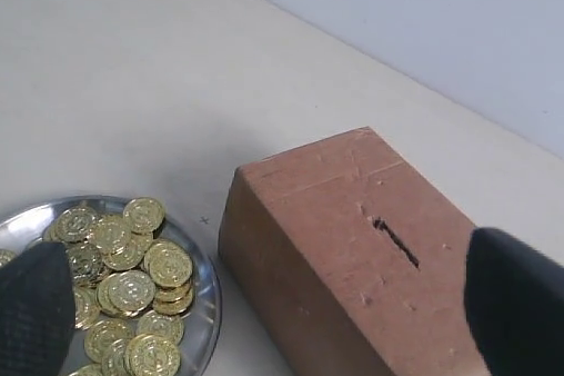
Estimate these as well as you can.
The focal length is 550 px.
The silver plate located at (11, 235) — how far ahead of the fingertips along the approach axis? 27.7 cm.
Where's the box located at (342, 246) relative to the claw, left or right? Right.
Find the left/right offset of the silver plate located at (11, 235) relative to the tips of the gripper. 19.4 cm left.
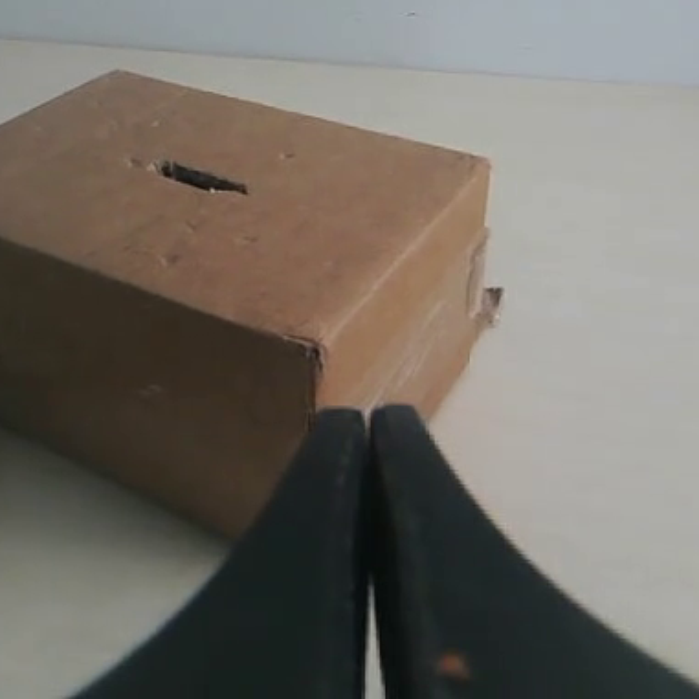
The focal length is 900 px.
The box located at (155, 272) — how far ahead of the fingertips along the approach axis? 16.4 cm.
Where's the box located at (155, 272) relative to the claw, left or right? Left.
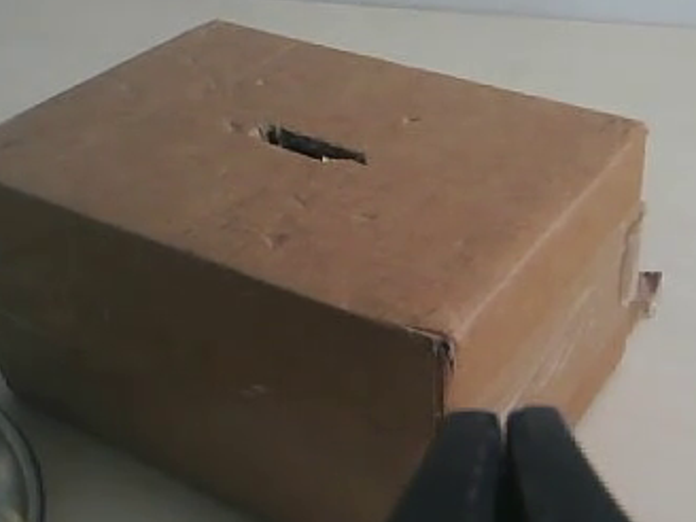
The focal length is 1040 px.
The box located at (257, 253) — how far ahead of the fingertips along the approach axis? 16.4 cm.
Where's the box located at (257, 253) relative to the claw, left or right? Left.
